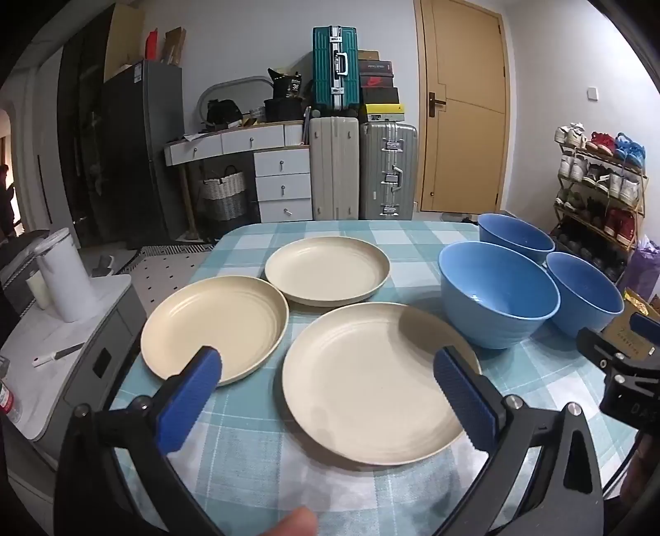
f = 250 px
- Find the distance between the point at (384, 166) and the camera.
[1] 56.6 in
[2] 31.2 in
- 1
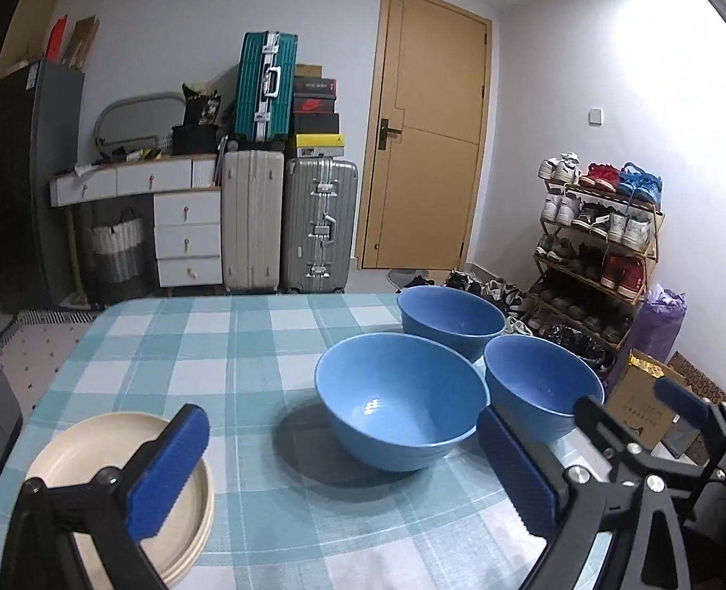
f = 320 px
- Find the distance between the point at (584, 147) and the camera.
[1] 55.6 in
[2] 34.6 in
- 1
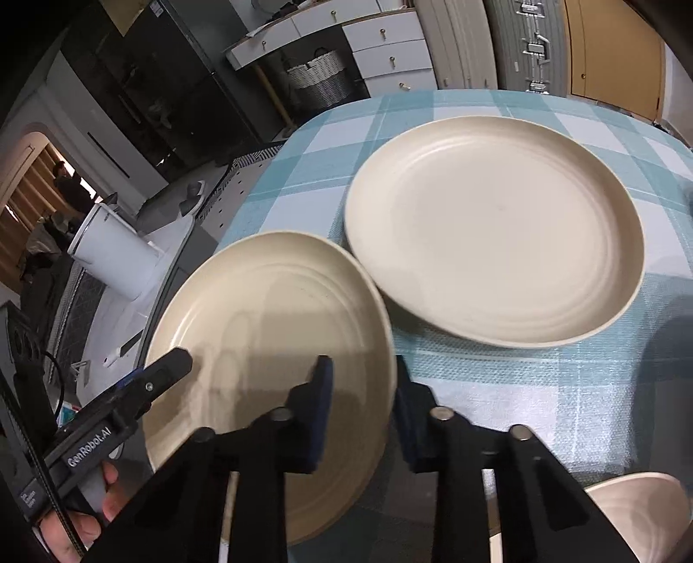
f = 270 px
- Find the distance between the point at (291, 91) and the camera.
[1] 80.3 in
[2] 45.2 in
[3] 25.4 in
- 2
